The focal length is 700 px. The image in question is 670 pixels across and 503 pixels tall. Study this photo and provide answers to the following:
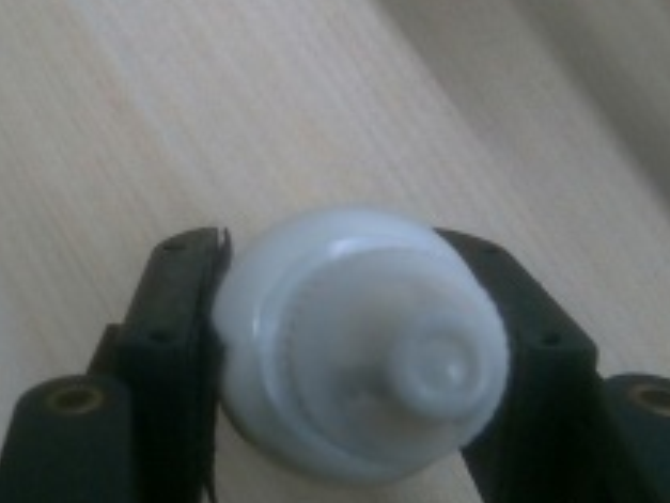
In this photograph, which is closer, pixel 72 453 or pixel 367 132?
pixel 72 453

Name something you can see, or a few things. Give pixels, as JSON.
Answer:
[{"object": "white round cap", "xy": [360, 341]}]

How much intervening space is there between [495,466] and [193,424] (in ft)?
0.115

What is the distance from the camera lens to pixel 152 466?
0.246 feet

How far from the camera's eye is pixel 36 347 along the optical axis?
0.113 meters

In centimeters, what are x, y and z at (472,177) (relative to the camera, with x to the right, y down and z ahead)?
(2.4, -1.3, 12.9)

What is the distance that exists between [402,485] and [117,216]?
0.222 feet

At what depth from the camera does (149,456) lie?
75 millimetres

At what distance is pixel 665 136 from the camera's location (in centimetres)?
13.6

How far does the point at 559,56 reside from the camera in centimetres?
13.4

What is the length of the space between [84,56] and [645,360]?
11.4cm

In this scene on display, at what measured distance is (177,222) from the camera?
119 millimetres

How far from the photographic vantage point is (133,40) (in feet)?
0.394

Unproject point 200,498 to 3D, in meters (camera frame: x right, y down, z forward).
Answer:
(-0.015, 0.028, 0.077)

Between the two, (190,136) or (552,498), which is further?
(190,136)

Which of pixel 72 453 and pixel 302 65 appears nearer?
pixel 72 453

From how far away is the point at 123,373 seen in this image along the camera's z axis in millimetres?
74
